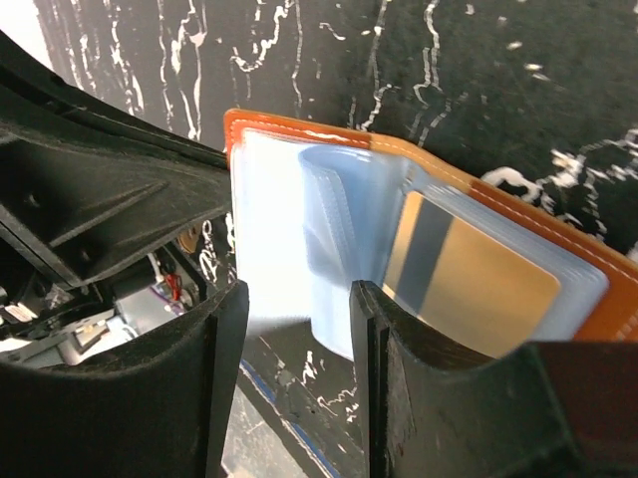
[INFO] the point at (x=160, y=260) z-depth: 41.8 centimeters
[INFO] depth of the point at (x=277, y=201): 16.2 centimeters
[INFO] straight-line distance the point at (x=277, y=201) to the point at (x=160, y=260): 30.0 centimeters
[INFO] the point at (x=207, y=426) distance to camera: 9.4 centimeters
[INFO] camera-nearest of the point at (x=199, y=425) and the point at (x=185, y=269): The point at (x=199, y=425)
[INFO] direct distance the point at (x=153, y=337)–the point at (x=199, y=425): 2.3 centimeters
